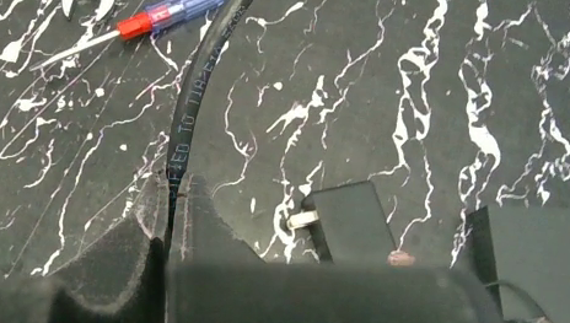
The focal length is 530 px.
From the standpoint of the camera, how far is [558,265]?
1.222 ft

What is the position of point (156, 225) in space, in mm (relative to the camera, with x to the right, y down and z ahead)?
(-25, 12, 102)

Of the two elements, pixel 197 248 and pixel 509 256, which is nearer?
pixel 197 248

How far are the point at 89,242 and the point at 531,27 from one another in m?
0.387

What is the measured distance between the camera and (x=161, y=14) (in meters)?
0.394

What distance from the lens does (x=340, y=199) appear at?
359mm

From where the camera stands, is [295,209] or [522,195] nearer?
[295,209]

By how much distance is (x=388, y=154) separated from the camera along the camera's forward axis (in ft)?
1.336

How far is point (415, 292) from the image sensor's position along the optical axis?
0.035 meters

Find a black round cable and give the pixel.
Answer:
(211, 57)

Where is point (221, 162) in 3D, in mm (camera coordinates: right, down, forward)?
(-47, 1, 386)

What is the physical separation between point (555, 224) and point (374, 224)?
12.2cm

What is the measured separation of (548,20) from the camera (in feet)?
1.527

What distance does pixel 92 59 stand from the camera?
0.394 meters

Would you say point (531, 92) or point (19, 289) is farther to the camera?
point (531, 92)

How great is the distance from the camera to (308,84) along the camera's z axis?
415 millimetres

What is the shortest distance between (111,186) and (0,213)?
79 mm

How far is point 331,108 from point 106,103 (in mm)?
170
